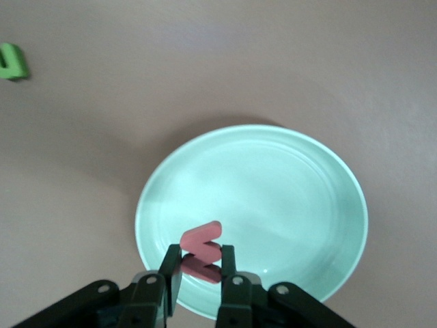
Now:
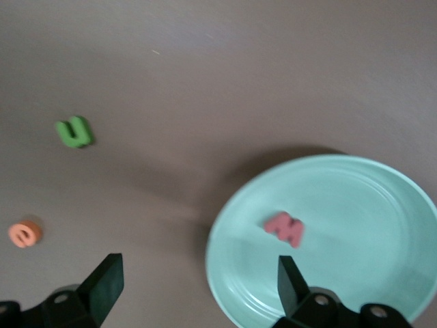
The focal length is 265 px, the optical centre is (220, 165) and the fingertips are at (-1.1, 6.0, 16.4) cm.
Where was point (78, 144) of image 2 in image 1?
[9, 76]
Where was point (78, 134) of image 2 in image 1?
[10, 65]
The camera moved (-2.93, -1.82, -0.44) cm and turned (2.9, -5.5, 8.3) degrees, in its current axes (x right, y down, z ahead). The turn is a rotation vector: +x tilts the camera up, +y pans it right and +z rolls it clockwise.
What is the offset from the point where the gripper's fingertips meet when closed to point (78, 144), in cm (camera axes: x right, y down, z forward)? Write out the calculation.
Same point in image 1: (9, 76)
Lens distortion: small
Without the rotation = (9, 76) rotated by (-2.9, 5.5, -8.3) degrees = (41, 123)
Parallax in x = 41 − 78 = -37 px
Pixels from centre = 41 − 220 = -179 px
Depth = (focal length × move right − pixels from centre × move ahead) ÷ parallax = (265 × (-2.93) − (-179) × (-0.44)) ÷ (-37) = (-776.45 − 78.76) ÷ (-37) = -855.21 ÷ (-37) = 23.1 cm
Right of the camera = (x − centre x) × depth ÷ focal length = (78 − 220) × 23.1 ÷ 265 = -12.4 cm
Down from the camera = (y − centre y) × depth ÷ focal length = (144 − 165) × 23.1 ÷ 265 = -1.8 cm
Offset = (right, down, depth) − fingertips = (-12.4, -1.8, 23.1) − (-1.1, 6.0, 16.4) = (-11.3, -7.8, 6.7) cm
Would closing now pinch that exact spot? no
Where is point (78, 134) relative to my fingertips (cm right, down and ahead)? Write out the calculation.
Same point in image 1: (10, 65)
Lens distortion: small
Without the rotation = (10, 65) rotated by (-2.9, 5.5, -8.3) degrees = (41, 113)
Parallax in x = 41 − 78 = -37 px
Pixels from centre = 41 − 220 = -179 px
Depth = (focal length × move right − pixels from centre × move ahead) ÷ parallax = (265 × (-2.93) − (-179) × (-0.44)) ÷ (-37) = (-776.45 − 78.76) ÷ (-37) = -855.21 ÷ (-37) = 23.1 cm
Right of the camera = (x − centre x) × depth ÷ focal length = (78 − 220) × 23.1 ÷ 265 = -12.4 cm
Down from the camera = (y − centre y) × depth ÷ focal length = (134 − 165) × 23.1 ÷ 265 = -2.7 cm
Offset = (right, down, depth) − fingertips = (-12.4, -2.7, 23.1) − (-1.1, 6.0, 16.4) = (-11.3, -8.7, 6.7) cm
Would closing now pinch that exact spot? no
